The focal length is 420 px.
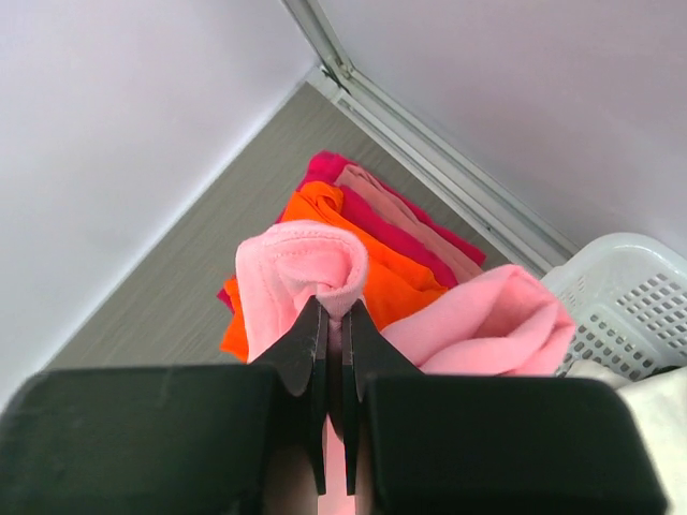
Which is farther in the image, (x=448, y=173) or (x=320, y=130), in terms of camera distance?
(x=320, y=130)

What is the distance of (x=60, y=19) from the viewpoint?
0.375m

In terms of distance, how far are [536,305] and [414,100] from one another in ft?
1.246

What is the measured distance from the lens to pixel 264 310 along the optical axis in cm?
15.1

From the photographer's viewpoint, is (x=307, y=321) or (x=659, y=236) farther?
(x=659, y=236)

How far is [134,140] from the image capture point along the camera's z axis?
499 millimetres

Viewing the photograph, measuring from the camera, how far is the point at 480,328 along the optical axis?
173 millimetres

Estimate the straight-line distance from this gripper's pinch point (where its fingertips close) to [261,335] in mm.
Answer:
30

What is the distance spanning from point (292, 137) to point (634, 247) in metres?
0.417

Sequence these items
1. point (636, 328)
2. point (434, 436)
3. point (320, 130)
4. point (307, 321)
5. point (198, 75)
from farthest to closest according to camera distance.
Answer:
point (320, 130), point (198, 75), point (636, 328), point (307, 321), point (434, 436)

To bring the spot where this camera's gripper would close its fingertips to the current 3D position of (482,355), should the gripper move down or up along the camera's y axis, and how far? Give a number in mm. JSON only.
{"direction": "down", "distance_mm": 20}

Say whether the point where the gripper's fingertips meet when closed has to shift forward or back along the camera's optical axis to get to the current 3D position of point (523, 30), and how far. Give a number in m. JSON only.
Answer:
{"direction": "forward", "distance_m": 0.090}

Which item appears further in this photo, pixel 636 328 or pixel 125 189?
pixel 125 189

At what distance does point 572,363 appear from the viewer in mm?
396

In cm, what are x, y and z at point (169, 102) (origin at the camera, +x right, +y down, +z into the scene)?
(-20.9, -18.3, 49.5)

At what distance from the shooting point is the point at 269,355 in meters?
0.091

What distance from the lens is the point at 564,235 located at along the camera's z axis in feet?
1.422

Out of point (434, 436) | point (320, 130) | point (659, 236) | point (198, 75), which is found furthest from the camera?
point (320, 130)

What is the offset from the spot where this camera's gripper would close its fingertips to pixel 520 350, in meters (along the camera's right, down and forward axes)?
(0.070, 0.018, 0.010)

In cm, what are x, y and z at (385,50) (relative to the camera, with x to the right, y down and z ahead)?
(4.3, -21.6, 43.8)

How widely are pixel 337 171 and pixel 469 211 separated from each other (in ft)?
0.513

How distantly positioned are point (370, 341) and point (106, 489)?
74 mm

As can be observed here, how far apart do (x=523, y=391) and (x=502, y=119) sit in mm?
363

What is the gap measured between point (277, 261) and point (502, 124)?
0.955 feet

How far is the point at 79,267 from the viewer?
571mm

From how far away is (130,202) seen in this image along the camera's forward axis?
554mm

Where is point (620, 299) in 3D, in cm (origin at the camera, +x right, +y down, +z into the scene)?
(25.6, 4.0, 38.7)
